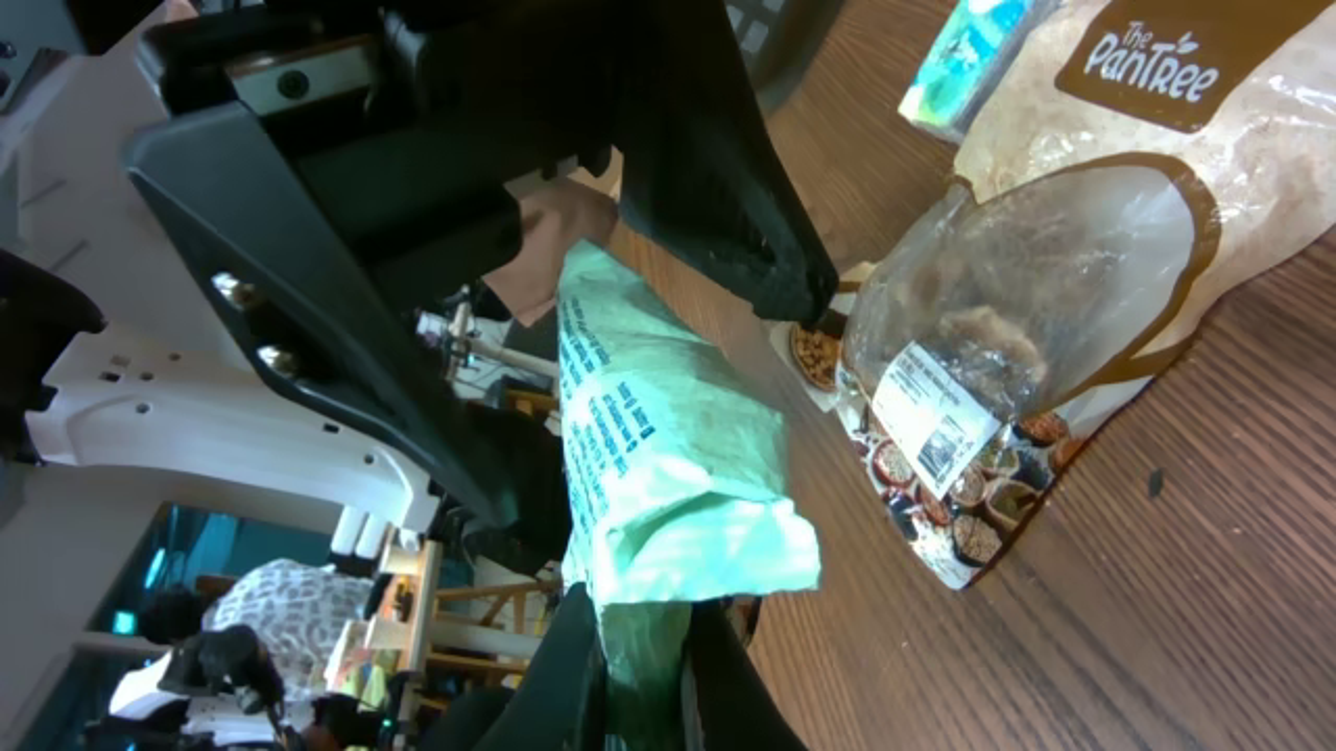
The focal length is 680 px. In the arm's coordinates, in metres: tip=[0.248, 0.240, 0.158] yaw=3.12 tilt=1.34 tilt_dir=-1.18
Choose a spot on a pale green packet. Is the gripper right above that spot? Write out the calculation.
Pale green packet: at (694, 533)
Spot straight below the gripper: (1274, 747)
Gap right in the image: about 0.034 m (measured parallel to the ground, though from here the point appears left of the landing spot)
Gap up in the image: about -0.005 m (measured parallel to the ground, though from here the point appears above the landing spot)
Image right, in the arm's axes = (cos(yaw), sin(yaw)) = (cos(3.12), sin(3.12)) = (-1.000, 0.022)
Image up, in the arm's axes = (-sin(yaw), cos(yaw)) = (-0.022, -1.000)
Move = gap right * image right + gap up * image up = 0.034 * (-1.000, 0.022) + (-0.005) * (-0.022, -1.000) = (-0.034, 0.006) m
Goal = tip + move = (0.248, 0.240) + (-0.034, 0.006) = (0.214, 0.246) m
Distance to move = sqrt((-0.034)^2 + 0.006^2) = 0.035 m
Lined up (within 0.02 m)? 0.035 >= 0.02, so no
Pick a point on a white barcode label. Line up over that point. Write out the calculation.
White barcode label: at (934, 418)
Spot straight below the gripper: (1274, 747)
Gap right in the image: about -0.044 m
Gap up in the image: about 0.112 m
Image right, in the arm's axes = (cos(yaw), sin(yaw)) = (cos(3.12), sin(3.12)) = (-1.000, 0.022)
Image up, in the arm's axes = (-sin(yaw), cos(yaw)) = (-0.022, -1.000)
Move = gap right * image right + gap up * image up = -0.044 * (-1.000, 0.022) + 0.112 * (-0.022, -1.000) = (0.042, -0.113) m
Goal = tip + move = (0.248, 0.240) + (0.042, -0.113) = (0.290, 0.127) m
Distance to move = sqrt(0.042^2 + (-0.113)^2) = 0.121 m
Lined up already (within 0.02 m)? 0.121 >= 0.02, so no
